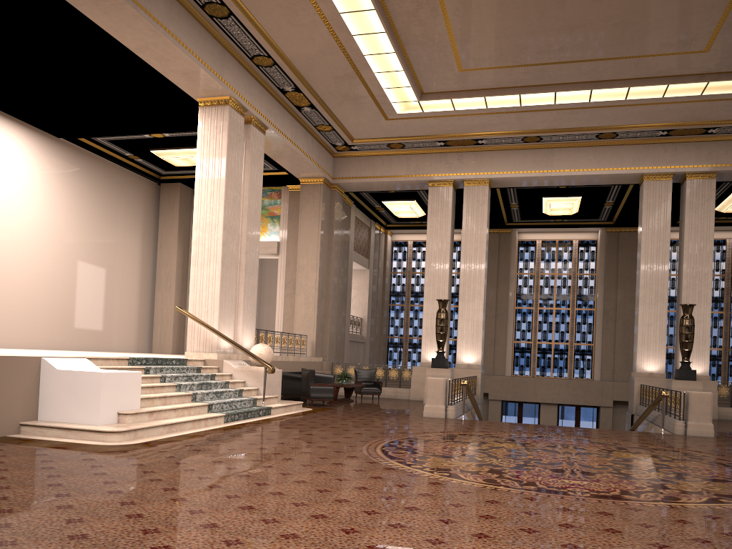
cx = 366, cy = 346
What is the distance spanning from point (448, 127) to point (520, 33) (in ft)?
15.4

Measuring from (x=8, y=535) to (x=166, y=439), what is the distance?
14.0 ft

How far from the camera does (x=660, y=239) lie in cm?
1659

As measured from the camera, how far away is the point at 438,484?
5.86 meters

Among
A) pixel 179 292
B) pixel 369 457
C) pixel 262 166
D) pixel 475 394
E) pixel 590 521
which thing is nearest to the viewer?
pixel 590 521

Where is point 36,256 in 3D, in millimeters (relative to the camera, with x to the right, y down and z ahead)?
(-8078, -2204, 15455)

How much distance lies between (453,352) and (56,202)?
15.2 meters

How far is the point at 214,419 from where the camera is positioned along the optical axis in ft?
31.8

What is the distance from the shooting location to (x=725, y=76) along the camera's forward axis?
43.3ft

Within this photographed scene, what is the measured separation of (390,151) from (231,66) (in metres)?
6.66

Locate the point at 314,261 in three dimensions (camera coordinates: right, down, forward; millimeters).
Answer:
(-1496, -2482, 18430)

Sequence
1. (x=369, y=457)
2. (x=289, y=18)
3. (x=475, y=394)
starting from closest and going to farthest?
(x=369, y=457)
(x=289, y=18)
(x=475, y=394)

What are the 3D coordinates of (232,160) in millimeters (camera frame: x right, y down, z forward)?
(-2783, -3890, 13149)

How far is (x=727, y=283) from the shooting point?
22723 millimetres

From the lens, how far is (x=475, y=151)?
1780cm

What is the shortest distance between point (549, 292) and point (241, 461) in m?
20.0

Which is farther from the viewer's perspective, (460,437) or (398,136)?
(398,136)

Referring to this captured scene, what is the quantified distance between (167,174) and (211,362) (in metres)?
9.20

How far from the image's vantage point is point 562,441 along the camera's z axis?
9.75 metres

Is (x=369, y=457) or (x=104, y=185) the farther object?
(x=104, y=185)

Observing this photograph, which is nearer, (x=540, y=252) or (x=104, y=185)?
(x=104, y=185)

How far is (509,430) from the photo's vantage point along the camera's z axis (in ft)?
35.7

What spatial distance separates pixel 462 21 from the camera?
1163 centimetres
